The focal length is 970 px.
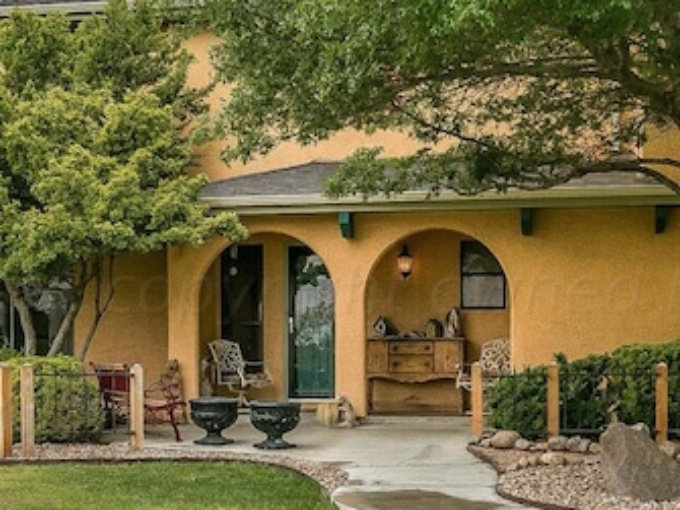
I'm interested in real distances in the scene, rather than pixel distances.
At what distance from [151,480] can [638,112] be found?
280 inches

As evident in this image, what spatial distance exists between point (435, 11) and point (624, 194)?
23.1 feet

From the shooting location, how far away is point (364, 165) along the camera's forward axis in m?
10.4

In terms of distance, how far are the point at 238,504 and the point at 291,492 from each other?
0.66 meters

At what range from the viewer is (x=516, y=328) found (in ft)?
41.8

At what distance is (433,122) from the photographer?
10.1 metres

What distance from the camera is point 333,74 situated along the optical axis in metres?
6.93

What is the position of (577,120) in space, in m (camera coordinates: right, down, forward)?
(2.43, -1.37, 9.86)

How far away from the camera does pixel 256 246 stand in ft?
50.7

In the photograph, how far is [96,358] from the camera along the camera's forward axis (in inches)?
606

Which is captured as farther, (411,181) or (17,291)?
(17,291)

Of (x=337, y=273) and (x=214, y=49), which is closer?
(x=214, y=49)

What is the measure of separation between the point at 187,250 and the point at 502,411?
5283 millimetres

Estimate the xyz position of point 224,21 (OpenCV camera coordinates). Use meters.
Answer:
(-0.96, -1.94, 8.20)

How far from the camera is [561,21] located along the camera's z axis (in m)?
6.31

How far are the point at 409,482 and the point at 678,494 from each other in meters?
2.35

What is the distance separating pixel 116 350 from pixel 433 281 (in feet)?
16.8

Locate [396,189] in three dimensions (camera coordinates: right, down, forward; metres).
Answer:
(0.61, -0.69, 10.32)

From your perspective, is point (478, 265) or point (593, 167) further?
point (478, 265)

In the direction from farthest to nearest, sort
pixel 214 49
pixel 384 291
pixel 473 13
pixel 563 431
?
pixel 384 291
pixel 563 431
pixel 214 49
pixel 473 13

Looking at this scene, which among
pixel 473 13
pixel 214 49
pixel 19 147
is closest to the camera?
pixel 473 13

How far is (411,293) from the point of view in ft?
49.6

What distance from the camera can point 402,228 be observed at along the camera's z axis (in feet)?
43.4
